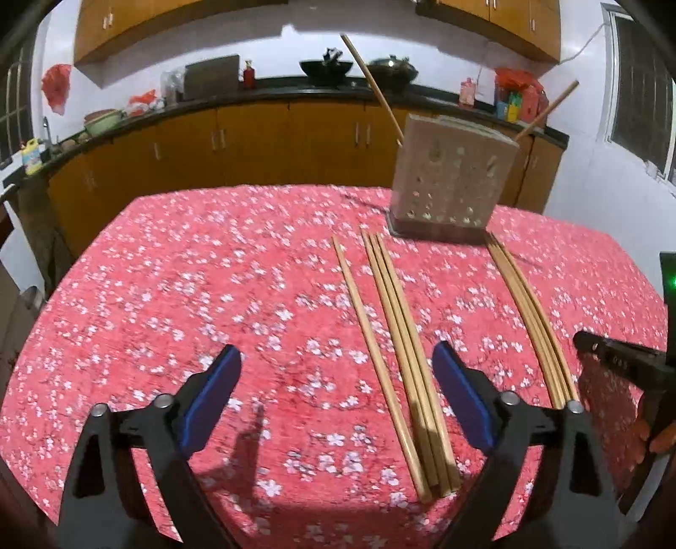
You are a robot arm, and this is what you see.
Which of these two is further from the camera: the perforated chopstick holder at (452, 178), the tablecloth at (190, 296)?
=> perforated chopstick holder
Camera-to-point (265, 192) range in cm? No need to be exact. Digits only.
=> 38
Find out if point (156, 214) is farther than 80 cm from the camera
=> Nope.
